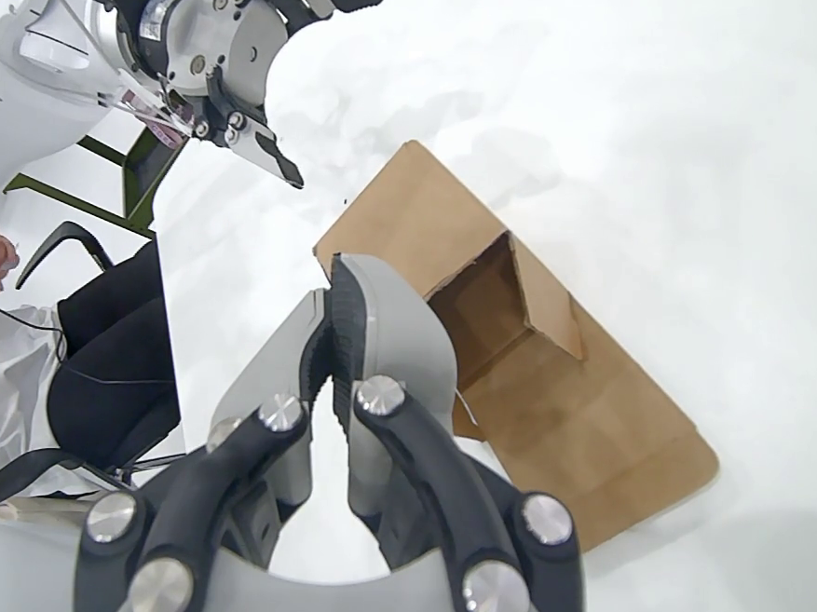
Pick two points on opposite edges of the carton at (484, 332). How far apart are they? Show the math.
Physical span ≈ 19.6 cm
Edges: (356, 197), (655, 513)
Span in pixels = √((655 - 356)² + (513 - 197)²) = 435 px
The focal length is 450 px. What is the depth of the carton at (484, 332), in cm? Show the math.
Distance = focal length · physical span / span in pixels = 450 · 19.6 / 435 = 20.3 cm
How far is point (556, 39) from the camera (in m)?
0.28
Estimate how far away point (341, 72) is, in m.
0.43
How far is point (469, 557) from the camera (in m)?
0.06
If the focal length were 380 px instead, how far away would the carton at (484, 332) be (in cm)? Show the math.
Distance = focal length · physical span / span in pixels = 380 · 19.6 / 435 = 17.1 cm
